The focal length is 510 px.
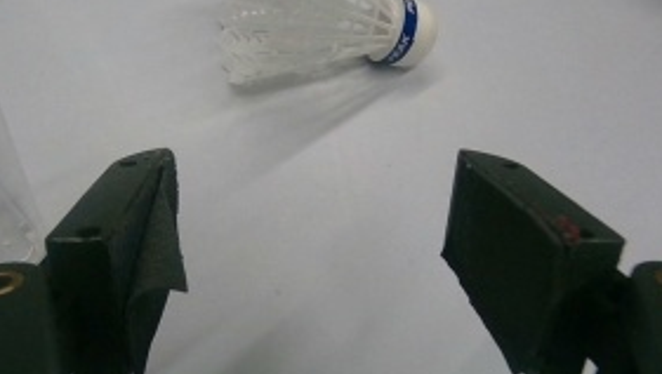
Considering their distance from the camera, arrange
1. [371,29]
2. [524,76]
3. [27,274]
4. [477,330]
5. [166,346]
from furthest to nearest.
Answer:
[524,76] > [371,29] > [477,330] > [166,346] > [27,274]

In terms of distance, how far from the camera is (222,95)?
18.5 cm

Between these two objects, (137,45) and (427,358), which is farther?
(137,45)

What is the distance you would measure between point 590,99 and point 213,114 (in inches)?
6.51

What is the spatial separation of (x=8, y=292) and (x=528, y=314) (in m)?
0.079

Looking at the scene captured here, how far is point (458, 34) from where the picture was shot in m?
0.243

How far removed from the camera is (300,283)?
0.487ft

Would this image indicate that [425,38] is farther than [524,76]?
No

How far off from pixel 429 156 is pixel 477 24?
9.2cm

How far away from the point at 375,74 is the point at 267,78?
0.046 metres

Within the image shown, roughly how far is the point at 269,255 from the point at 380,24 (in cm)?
9.4

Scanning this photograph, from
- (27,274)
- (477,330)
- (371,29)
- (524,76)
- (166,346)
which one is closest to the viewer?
(27,274)

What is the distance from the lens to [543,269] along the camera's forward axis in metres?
0.081

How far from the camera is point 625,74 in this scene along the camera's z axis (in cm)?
25.6

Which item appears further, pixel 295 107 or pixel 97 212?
pixel 295 107

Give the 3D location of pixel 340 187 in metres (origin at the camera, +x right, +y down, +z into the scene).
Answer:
(0.003, 0.000, 0.174)

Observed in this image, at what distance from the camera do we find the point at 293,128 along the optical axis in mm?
184

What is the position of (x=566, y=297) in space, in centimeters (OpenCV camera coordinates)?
(3.5, 1.7, 7.9)

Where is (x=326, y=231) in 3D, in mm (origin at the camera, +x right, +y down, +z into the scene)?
(-2, 14, 162)

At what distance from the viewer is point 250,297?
0.142m

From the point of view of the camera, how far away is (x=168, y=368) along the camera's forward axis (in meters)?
0.125

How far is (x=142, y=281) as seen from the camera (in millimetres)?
81

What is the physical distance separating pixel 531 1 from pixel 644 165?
106 millimetres
